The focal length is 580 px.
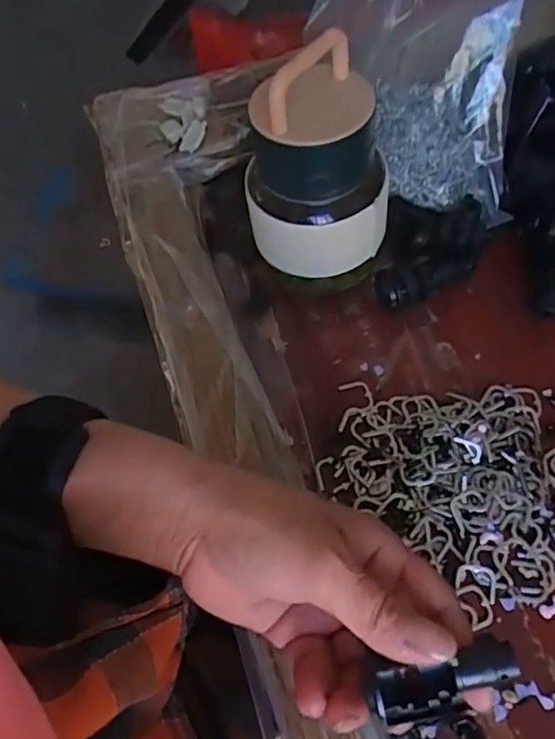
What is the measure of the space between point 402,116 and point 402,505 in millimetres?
238

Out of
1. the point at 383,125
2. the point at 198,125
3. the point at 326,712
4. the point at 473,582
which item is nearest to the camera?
the point at 326,712

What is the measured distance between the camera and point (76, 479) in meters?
0.230

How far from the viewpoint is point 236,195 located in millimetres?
394

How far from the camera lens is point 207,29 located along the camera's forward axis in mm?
633

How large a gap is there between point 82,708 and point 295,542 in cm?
10.7

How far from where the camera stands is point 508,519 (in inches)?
11.23

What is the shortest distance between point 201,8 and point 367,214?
481 millimetres

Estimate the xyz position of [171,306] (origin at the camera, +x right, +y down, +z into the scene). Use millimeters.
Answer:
(-63, -37, 346)

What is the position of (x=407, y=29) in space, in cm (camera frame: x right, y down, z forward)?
(7.5, -19.5, 33.5)

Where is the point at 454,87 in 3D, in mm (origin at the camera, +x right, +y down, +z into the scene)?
(94, -150, 310)

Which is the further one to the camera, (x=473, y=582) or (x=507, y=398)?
(x=507, y=398)

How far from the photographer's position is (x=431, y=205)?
351 mm

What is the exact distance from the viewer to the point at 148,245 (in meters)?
0.377

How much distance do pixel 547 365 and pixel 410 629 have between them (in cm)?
19.2

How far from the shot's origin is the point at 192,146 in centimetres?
40.9

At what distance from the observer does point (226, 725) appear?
0.980 feet

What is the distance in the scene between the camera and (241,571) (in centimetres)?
21.1

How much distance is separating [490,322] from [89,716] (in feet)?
0.921

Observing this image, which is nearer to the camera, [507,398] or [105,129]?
[507,398]

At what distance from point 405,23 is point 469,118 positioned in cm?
6.8

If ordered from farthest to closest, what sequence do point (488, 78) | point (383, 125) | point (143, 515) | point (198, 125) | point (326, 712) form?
point (198, 125) → point (383, 125) → point (488, 78) → point (143, 515) → point (326, 712)

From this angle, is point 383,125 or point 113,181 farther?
point 113,181
